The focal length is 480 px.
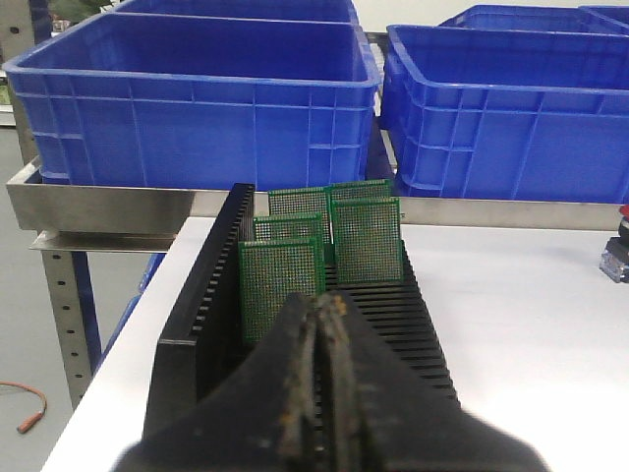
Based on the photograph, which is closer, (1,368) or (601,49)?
(601,49)

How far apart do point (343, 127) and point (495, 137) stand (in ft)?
0.602

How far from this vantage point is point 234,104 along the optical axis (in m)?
0.554

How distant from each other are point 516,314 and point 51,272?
27.76 inches

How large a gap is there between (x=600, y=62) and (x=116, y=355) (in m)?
0.873

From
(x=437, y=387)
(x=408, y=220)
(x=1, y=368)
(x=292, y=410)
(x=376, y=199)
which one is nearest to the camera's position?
(x=292, y=410)

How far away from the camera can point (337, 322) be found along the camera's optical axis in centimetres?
10.5

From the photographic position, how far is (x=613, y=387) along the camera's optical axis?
0.369 m

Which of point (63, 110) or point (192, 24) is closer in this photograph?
point (63, 110)

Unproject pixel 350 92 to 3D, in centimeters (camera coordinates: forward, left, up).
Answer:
(54.5, -4.0, 13.7)

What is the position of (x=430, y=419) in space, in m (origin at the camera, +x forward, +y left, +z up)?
(0.066, -0.016, -0.028)

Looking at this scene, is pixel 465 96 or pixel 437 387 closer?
pixel 437 387

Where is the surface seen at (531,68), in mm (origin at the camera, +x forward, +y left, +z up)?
(839, -373, 252)

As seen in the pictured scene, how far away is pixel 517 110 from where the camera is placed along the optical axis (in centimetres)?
56.1

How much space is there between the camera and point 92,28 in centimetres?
74.1

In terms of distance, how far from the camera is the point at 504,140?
22.94 inches

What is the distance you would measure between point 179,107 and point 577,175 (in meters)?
0.494

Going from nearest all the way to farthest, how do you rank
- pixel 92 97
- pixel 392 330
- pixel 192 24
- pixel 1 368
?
pixel 392 330
pixel 92 97
pixel 192 24
pixel 1 368

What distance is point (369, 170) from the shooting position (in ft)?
2.226

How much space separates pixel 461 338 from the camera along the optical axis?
41.7 cm

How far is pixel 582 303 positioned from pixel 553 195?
194 mm

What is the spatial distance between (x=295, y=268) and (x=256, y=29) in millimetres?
560

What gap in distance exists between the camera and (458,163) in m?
0.600
